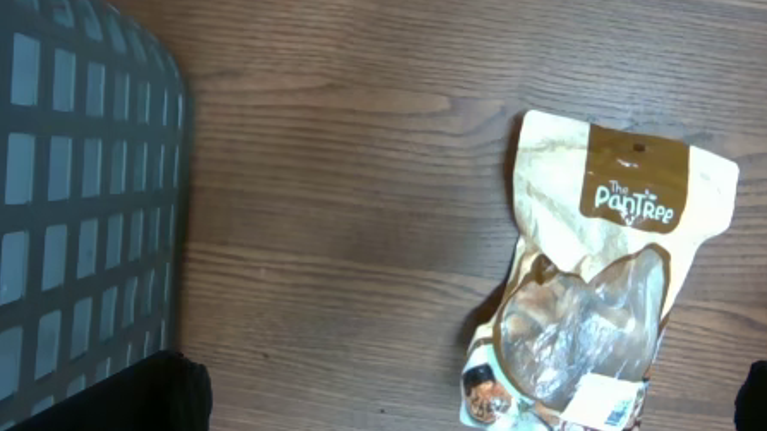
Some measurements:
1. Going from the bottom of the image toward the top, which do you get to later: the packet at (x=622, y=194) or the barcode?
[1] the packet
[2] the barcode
1
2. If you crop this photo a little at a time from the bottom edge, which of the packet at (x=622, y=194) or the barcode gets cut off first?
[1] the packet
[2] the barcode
2
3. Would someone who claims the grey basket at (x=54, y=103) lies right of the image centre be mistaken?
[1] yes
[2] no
1
